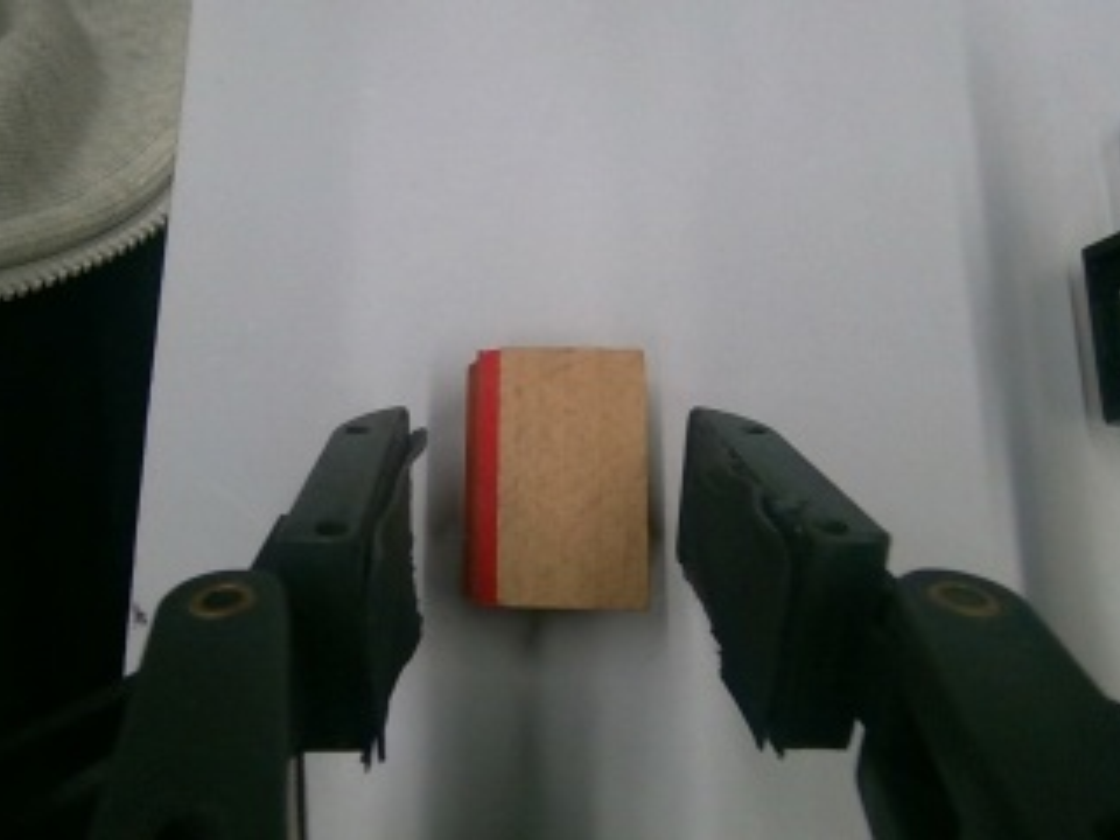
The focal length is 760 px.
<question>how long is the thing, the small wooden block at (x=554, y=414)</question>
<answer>34 mm</answer>
